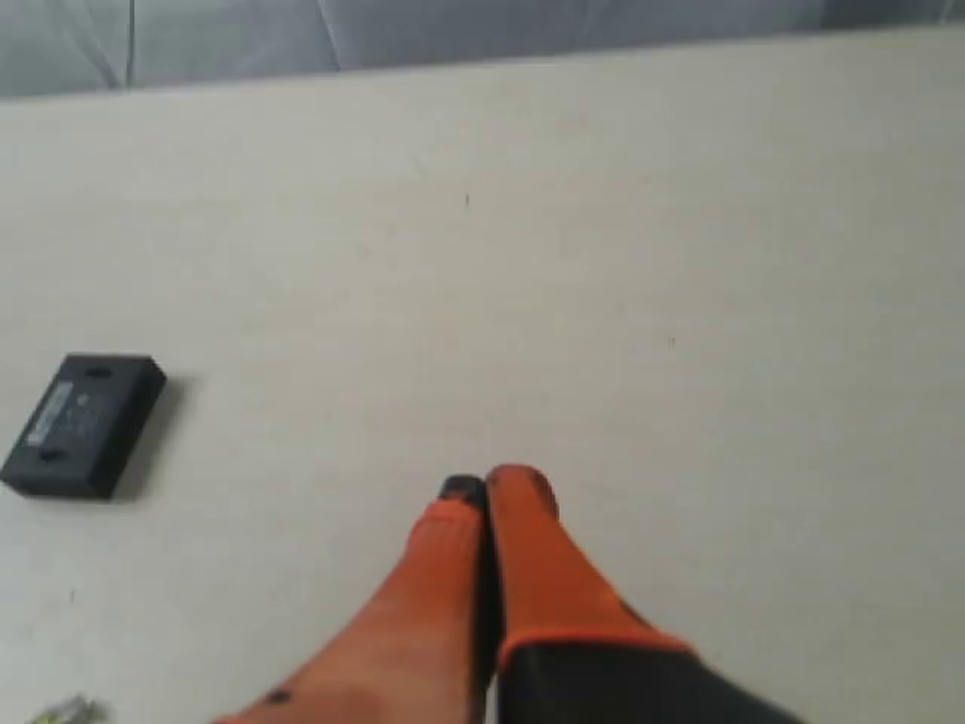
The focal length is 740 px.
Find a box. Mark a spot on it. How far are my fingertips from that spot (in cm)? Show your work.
Where the fingertips would meet: pixel (489, 540), depth ≈ 12.0 cm
Box: pixel (82, 423), depth ≈ 40.2 cm
Forward = object depth - fingertip depth = 40.2 - 12.0 = 28.2 cm
Right of the fingertips ≈ -21.5 cm
Down from the fingertips ≈ 1.5 cm
Straight-line distance = √(forward² + right² + down²) = √(28.2² + (-21.5)² + 1.5²) = 35.5 cm
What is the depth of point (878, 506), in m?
0.34
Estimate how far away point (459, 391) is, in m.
0.41
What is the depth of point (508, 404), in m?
0.40
